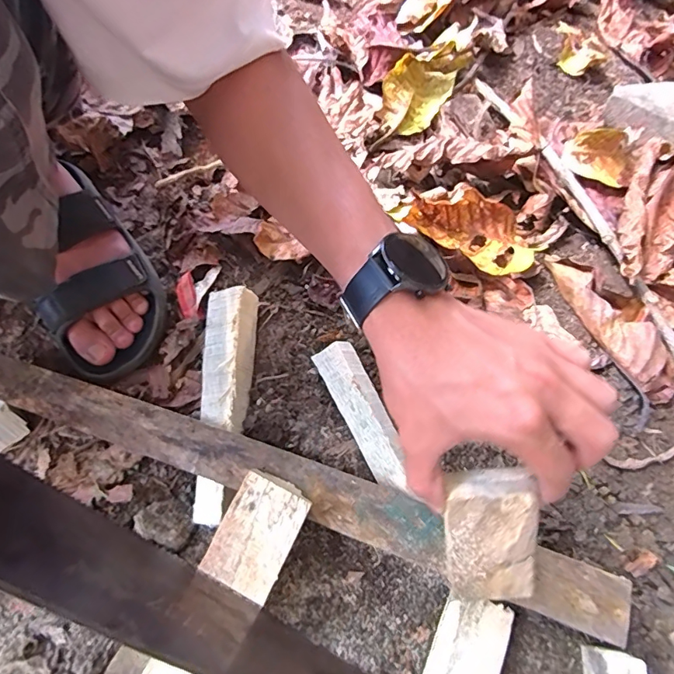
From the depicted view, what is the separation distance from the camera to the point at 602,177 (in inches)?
21.75

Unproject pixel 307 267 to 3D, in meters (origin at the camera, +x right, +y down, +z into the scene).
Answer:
(-0.031, -0.075, 0.496)

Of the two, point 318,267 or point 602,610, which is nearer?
point 602,610

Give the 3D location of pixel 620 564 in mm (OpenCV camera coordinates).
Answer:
(236, 190, 384)

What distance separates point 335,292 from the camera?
0.486 metres

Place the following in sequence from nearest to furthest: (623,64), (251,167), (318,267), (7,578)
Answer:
1. (7,578)
2. (251,167)
3. (318,267)
4. (623,64)

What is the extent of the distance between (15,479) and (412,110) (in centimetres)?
56.0

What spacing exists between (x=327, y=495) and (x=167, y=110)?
1.655ft

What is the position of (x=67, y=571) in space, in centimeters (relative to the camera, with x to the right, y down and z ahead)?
(-14.7, 12.8, 25.1)

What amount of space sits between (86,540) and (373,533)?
7.77 inches

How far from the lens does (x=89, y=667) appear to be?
317mm

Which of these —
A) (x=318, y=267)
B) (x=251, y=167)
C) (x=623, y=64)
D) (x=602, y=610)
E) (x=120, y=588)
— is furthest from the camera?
(x=623, y=64)

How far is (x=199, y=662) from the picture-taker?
23.6cm

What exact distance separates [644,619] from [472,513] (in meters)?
0.219

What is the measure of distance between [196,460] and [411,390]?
0.206 meters

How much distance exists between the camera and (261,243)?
48.5 centimetres

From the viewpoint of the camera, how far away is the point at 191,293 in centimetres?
46.9

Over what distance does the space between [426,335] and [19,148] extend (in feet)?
0.804

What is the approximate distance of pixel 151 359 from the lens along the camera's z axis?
0.447m

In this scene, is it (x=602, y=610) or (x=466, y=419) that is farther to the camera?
(x=602, y=610)

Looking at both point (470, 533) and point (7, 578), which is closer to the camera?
point (7, 578)

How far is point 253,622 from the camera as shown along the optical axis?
11.45 inches

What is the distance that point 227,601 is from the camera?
299mm
